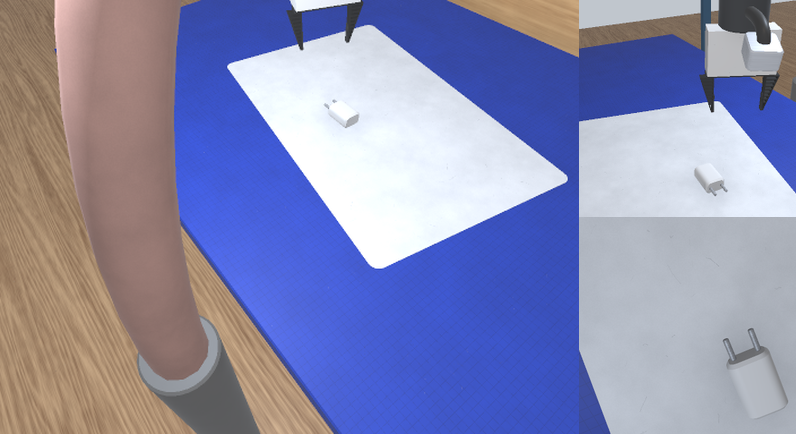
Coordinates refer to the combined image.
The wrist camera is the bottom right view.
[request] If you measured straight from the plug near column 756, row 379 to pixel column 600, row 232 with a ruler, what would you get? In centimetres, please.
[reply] 14.5 centimetres
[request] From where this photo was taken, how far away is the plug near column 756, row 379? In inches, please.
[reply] 8.9 inches
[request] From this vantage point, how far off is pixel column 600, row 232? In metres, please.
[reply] 0.232 metres
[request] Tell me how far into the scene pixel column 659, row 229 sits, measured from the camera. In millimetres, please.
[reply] 230 millimetres
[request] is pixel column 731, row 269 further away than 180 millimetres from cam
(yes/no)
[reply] yes
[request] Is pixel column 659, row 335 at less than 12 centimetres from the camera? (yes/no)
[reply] no
